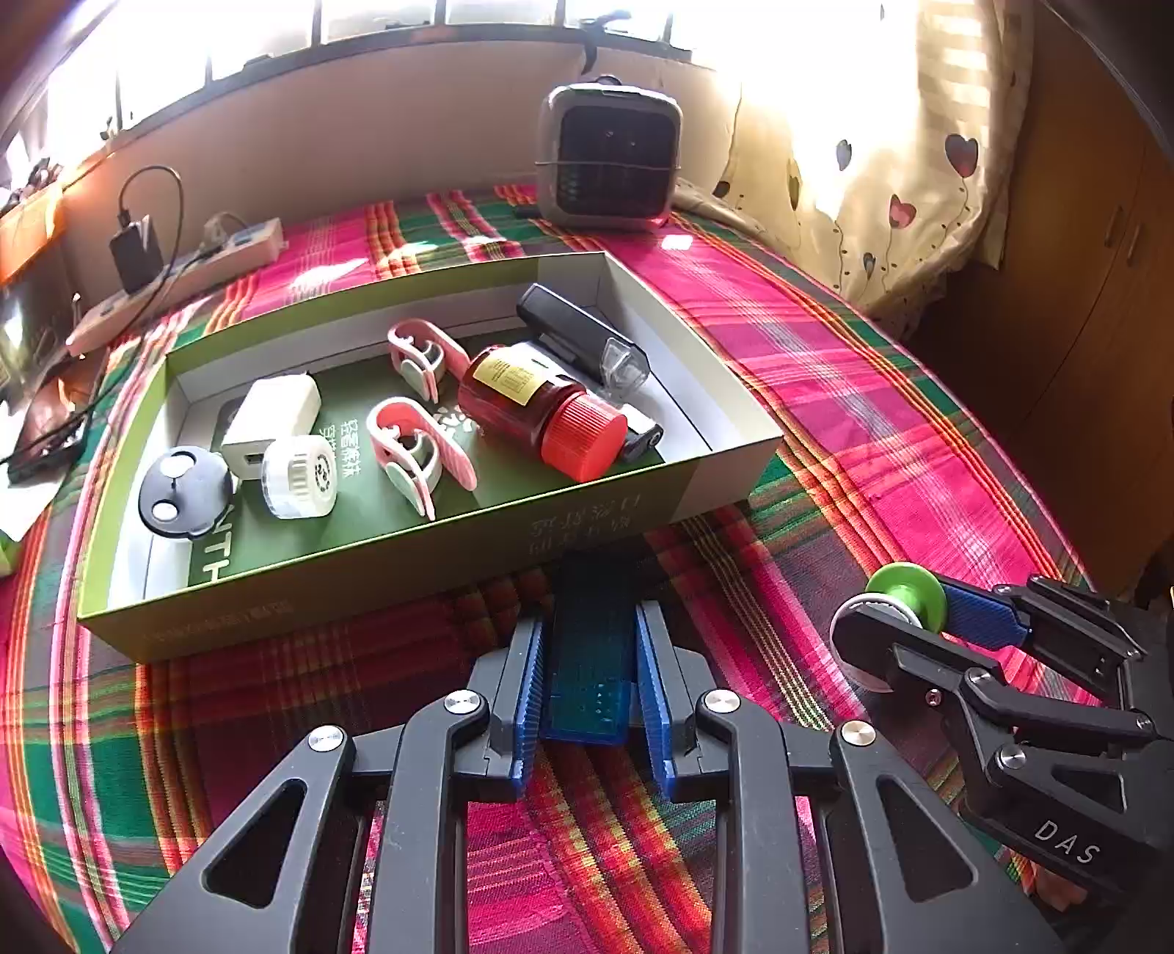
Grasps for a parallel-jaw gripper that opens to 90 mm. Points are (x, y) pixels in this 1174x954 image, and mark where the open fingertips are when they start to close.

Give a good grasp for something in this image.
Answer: [[241, 495], [391, 497]]

